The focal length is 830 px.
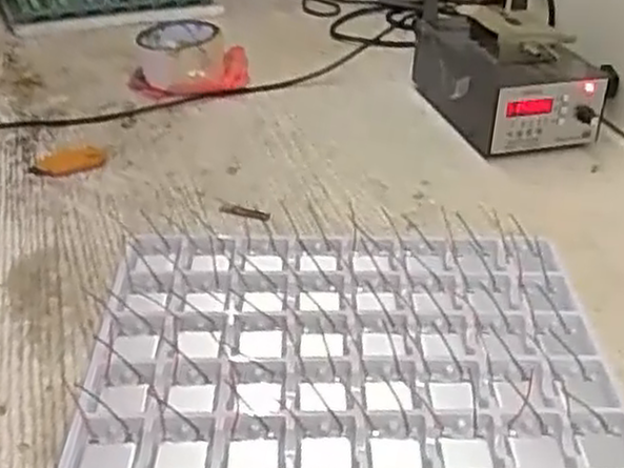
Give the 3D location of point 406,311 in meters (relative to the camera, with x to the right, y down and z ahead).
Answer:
(0.062, 0.051, 0.535)

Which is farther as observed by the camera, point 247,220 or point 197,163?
point 197,163

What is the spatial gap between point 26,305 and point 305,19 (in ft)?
2.034

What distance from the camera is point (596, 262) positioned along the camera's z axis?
614 mm

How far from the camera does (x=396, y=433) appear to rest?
45.5 centimetres

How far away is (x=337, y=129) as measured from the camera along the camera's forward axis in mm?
796

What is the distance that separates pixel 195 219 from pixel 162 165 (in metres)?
0.100

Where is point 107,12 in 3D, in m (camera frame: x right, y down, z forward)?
(-0.237, -0.258, 0.990)

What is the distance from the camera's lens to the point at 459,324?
0.524 meters

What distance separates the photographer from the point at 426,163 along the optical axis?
0.732m

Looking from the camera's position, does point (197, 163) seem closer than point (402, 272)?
No

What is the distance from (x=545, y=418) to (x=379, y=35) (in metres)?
0.634

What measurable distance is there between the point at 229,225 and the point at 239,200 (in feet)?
0.122

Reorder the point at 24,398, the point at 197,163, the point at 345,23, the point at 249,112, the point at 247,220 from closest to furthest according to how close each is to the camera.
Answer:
1. the point at 24,398
2. the point at 247,220
3. the point at 197,163
4. the point at 249,112
5. the point at 345,23

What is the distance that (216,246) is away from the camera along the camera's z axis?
1.973ft

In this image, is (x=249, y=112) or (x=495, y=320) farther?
(x=249, y=112)

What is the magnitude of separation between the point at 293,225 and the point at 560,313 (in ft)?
0.679

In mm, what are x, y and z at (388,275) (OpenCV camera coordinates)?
(54, 29, 576)

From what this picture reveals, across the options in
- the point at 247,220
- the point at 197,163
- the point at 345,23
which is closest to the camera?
the point at 247,220

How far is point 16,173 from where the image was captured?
0.703 m

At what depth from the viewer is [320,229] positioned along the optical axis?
61.9 cm

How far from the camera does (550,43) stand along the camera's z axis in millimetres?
737

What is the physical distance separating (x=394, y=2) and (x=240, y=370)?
0.703m
